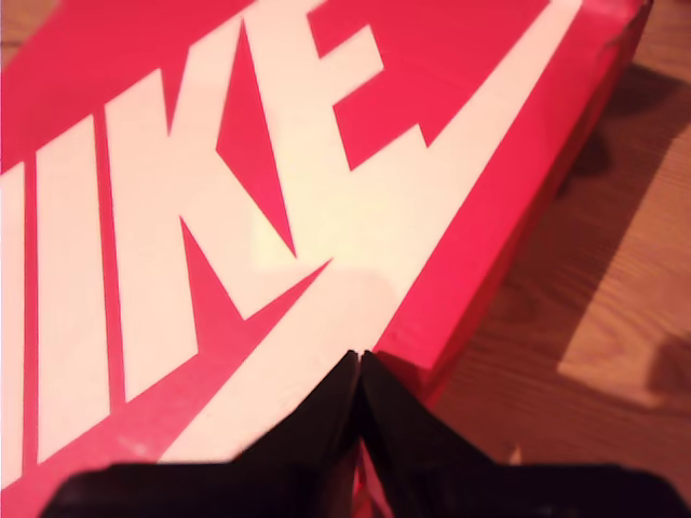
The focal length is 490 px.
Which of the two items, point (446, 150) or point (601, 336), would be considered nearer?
point (446, 150)

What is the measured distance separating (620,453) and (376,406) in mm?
164

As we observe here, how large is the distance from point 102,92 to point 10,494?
0.146 m

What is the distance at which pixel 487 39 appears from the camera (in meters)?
0.164

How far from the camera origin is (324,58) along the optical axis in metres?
0.176

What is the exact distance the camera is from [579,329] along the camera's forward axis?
23.0 cm

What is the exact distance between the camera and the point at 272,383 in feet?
0.471

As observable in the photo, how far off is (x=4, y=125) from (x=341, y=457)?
0.198 m

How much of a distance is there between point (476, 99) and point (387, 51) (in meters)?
0.037

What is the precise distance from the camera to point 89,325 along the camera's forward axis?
0.163m

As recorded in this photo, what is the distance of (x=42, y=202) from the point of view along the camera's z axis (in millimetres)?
183

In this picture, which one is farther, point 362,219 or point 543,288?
point 543,288

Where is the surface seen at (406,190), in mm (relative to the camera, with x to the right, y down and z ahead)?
(17, -21, 153)

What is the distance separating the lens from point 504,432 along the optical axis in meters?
0.222

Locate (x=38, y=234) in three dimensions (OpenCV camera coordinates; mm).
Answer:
(-114, -9, 179)

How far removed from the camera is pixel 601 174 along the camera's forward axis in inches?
9.88

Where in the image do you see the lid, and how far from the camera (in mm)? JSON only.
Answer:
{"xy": [271, 194], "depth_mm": 163}

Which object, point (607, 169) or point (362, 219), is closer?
point (362, 219)
